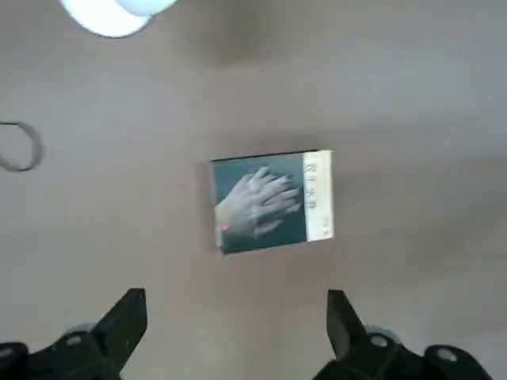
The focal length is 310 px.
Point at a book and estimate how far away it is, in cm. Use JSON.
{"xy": [273, 198], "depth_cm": 53.6}
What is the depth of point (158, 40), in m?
0.48
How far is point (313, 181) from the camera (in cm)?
54.6
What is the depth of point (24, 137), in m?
0.48
